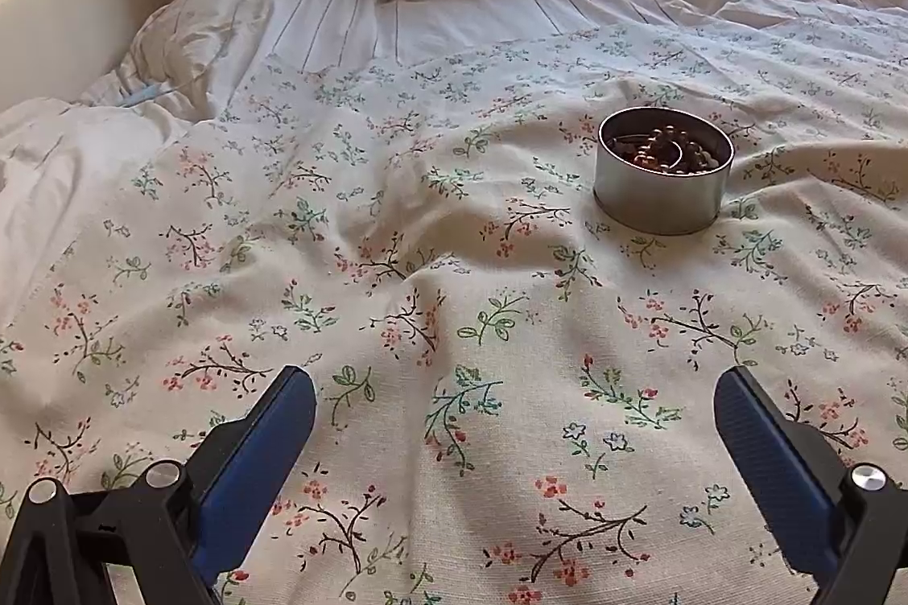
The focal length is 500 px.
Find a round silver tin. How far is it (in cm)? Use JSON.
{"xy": [661, 192], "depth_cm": 31.5}
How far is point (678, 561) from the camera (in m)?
0.139
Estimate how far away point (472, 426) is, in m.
0.191
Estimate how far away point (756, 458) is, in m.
0.085
